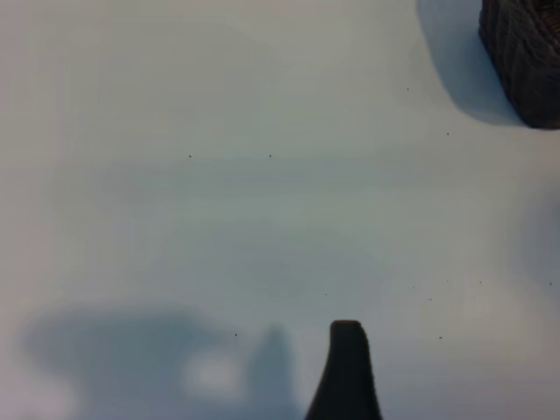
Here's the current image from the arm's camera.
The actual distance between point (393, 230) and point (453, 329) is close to 6.9 centimetres.
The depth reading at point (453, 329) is 26.5 centimetres.
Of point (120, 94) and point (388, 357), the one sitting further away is point (120, 94).
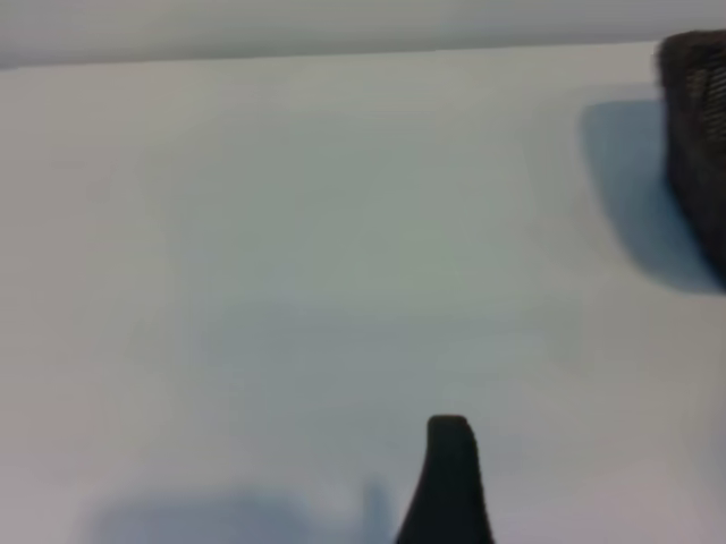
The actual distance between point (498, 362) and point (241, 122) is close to 25.9 centimetres.
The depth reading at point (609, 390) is 30.8 centimetres.
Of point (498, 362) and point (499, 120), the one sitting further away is point (499, 120).
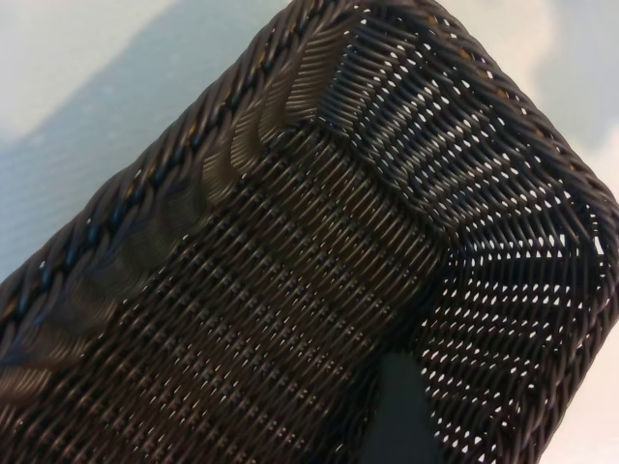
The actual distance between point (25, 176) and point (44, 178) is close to 0.9 centimetres.
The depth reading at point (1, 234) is 25.1 centimetres.
